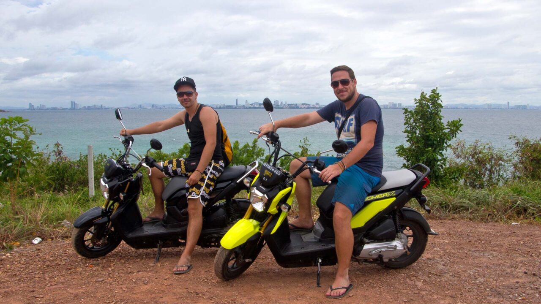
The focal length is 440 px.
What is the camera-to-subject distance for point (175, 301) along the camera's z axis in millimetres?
3527

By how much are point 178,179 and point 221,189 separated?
47 cm

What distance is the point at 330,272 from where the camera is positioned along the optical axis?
13.6 ft

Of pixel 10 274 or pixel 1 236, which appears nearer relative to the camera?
pixel 10 274

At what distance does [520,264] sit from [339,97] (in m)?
2.48

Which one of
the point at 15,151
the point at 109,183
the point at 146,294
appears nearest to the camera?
the point at 146,294

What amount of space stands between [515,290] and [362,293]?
131 cm

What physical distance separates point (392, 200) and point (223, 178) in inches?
68.1

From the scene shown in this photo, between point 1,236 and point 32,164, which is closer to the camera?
point 1,236

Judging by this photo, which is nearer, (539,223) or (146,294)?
(146,294)

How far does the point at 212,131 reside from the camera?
14.3 feet

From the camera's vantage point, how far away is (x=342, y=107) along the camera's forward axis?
4.20 m

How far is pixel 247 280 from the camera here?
3963mm

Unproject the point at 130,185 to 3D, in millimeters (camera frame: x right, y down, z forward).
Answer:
(-1459, 350, 4547)

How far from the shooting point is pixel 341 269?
3736mm

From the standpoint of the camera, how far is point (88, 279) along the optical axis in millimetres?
4031

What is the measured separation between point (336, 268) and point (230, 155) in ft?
5.31

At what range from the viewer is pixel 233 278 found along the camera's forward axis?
392cm

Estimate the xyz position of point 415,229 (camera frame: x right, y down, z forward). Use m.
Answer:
(1.39, 0.74, 4.18)

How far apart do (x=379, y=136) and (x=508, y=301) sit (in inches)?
66.4

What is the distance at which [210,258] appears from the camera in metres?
4.60

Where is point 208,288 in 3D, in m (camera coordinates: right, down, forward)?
(-0.54, 1.18, 3.78)

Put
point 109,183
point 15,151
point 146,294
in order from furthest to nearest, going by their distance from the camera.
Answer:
point 15,151, point 109,183, point 146,294
